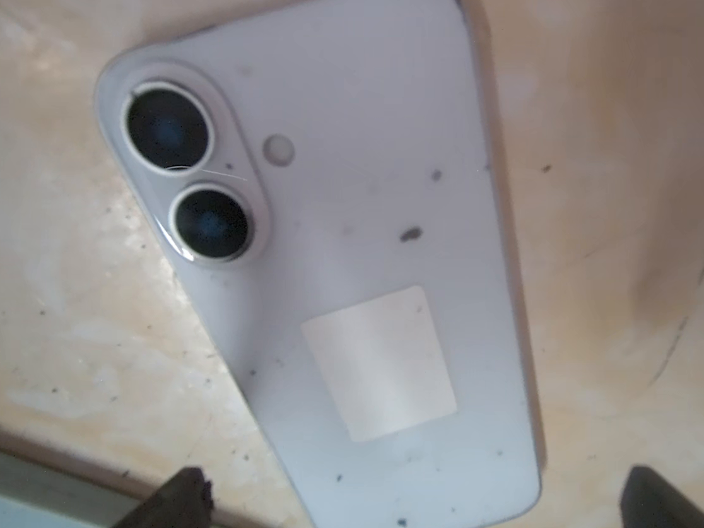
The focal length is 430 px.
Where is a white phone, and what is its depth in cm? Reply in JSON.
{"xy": [293, 129], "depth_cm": 8.4}
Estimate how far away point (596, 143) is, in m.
0.10
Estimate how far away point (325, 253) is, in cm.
9.4
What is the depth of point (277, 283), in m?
0.10
